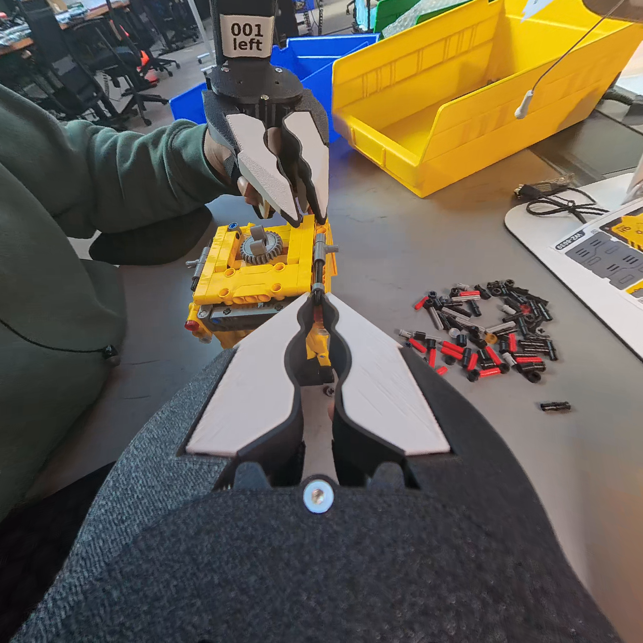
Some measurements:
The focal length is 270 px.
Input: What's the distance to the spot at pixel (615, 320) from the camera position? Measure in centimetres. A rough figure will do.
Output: 21 cm, roughly.
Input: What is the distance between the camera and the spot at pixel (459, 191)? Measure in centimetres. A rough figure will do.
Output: Close to 33 cm.
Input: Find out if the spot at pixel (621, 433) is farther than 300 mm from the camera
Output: No.
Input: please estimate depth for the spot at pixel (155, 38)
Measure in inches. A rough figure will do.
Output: It's roughly 157 in from the lens.
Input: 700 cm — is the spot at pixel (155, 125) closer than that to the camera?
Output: Yes.
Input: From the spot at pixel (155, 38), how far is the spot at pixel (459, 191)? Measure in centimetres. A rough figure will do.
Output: Straight line: 602 cm.
